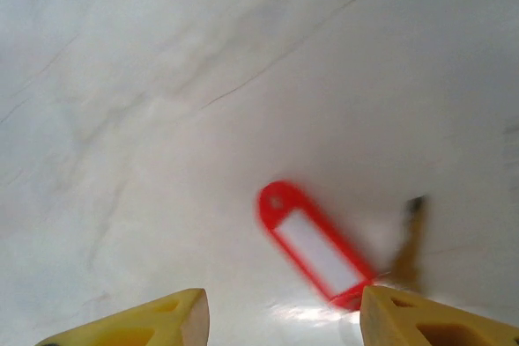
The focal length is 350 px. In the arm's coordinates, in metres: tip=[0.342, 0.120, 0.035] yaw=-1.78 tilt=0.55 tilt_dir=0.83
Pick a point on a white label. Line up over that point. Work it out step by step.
White label: at (323, 259)
Where the gripper would land: (317, 270)
Error right in the picture ≈ 0.002 m
Error up in the picture ≈ 0.005 m
Picture right, in the arm's axes = (cos(yaw), sin(yaw)) = (cos(-1.78), sin(-1.78)) = (-0.208, -0.978)
Picture up, in the arm's axes = (-sin(yaw), cos(yaw)) = (0.978, -0.208)
Move = error right * picture right + error up * picture up = 0.002 * (-0.208, -0.978) + 0.005 * (0.978, -0.208) = (0.004, -0.003) m
Goal = tip + move = (0.342, 0.120) + (0.004, -0.003) = (0.346, 0.117) m
Length of the move = sqrt(0.004^2 + (-0.003)^2) = 0.005 m
Lined up before the move (within 0.02 m)? 0.005 < 0.02, so yes
